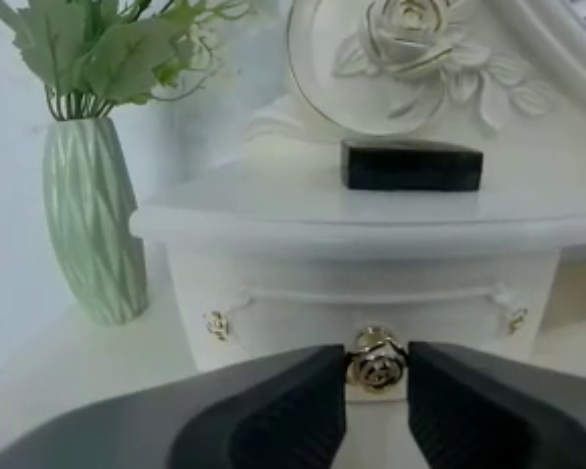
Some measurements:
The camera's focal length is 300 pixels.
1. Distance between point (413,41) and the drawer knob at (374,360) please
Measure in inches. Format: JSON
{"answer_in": 7.2}
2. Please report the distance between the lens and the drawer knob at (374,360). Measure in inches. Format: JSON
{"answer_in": 4.1}
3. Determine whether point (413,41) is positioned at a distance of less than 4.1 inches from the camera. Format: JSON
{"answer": false}
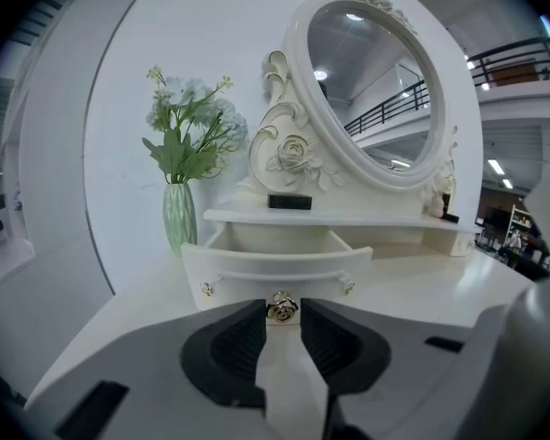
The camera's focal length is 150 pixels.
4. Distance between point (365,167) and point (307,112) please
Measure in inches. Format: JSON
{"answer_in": 6.5}
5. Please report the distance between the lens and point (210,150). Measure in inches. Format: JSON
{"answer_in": 8.2}
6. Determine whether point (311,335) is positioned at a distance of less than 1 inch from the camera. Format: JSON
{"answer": false}
